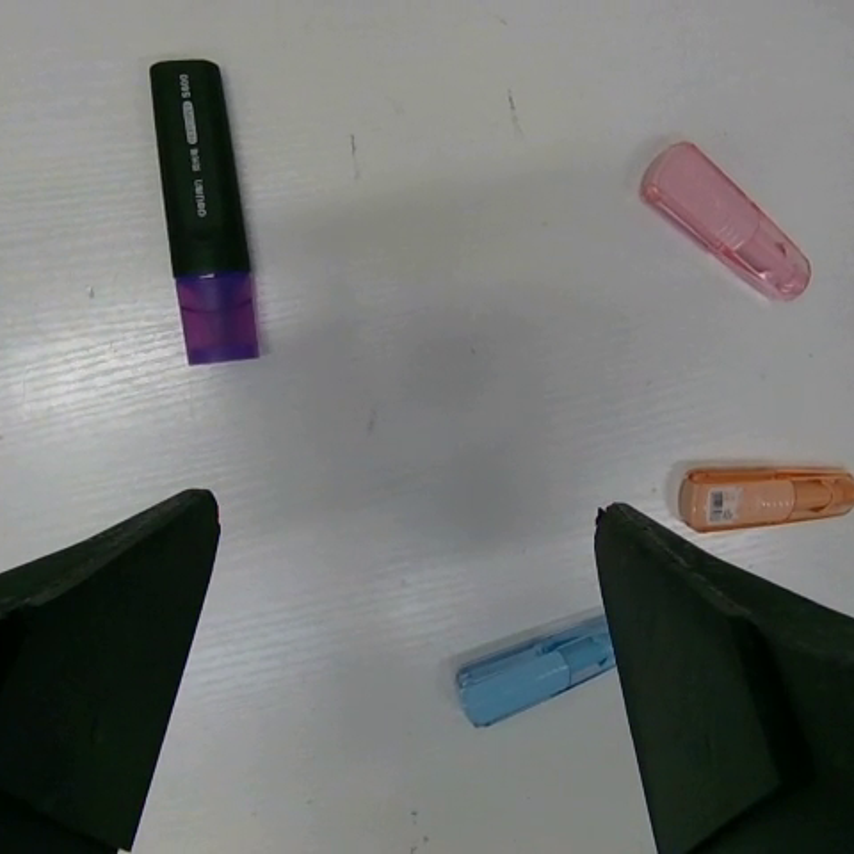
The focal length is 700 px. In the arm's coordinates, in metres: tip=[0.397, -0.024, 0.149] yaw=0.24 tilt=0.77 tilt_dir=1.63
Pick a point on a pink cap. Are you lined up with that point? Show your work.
Pink cap: at (685, 185)
Going straight down, the gripper lands at: (358, 430)
Offset right in the picture ~ 0.129 m
Offset up in the picture ~ 0.098 m
Picture right, in the arm's axes = (cos(yaw), sin(yaw)) = (cos(0.24), sin(0.24)) = (0.971, 0.238)
Picture up, in the arm's axes = (-sin(yaw), cos(yaw)) = (-0.238, 0.971)
Move = offset right * picture right + offset up * picture up = 0.129 * (0.971, 0.238) + 0.098 * (-0.238, 0.971) = (0.102, 0.126) m
New position = tip + move = (0.397, -0.024) + (0.102, 0.126) = (0.499, 0.102) m
Length of the move = sqrt(0.102**2 + 0.126**2) = 0.162 m
Lined up (within 0.02 m)? 0.162 >= 0.02, so no
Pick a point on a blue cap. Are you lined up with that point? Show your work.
Blue cap: at (520, 676)
Going straight down, the gripper lands at: (358, 430)
Offset right in the picture ~ 0.068 m
Offset up in the picture ~ -0.107 m
Picture right, in the arm's axes = (cos(yaw), sin(yaw)) = (cos(0.24), sin(0.24)) = (0.971, 0.238)
Picture up, in the arm's axes = (-sin(yaw), cos(yaw)) = (-0.238, 0.971)
Move = offset right * picture right + offset up * picture up = 0.068 * (0.971, 0.238) + (-0.107) * (-0.238, 0.971) = (0.091, -0.088) m
New position = tip + move = (0.397, -0.024) + (0.091, -0.088) = (0.488, -0.112) m
Length of the move = sqrt(0.091**2 + (-0.088)**2) = 0.127 m
Lined up (within 0.02 m)? 0.127 >= 0.02, so no
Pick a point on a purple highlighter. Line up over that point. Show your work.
Purple highlighter: at (210, 262)
Going straight down, the gripper lands at: (358, 430)
Offset right in the picture ~ -0.052 m
Offset up in the picture ~ 0.063 m
Picture right, in the arm's axes = (cos(yaw), sin(yaw)) = (cos(0.24), sin(0.24)) = (0.971, 0.238)
Picture up, in the arm's axes = (-sin(yaw), cos(yaw)) = (-0.238, 0.971)
Move = offset right * picture right + offset up * picture up = -0.052 * (0.971, 0.238) + 0.063 * (-0.238, 0.971) = (-0.065, 0.049) m
New position = tip + move = (0.397, -0.024) + (-0.065, 0.049) = (0.332, 0.025) m
Length of the move = sqrt((-0.065)**2 + 0.049**2) = 0.081 m
Lined up to begin with (within 0.02 m)? 0.081 >= 0.02, so no
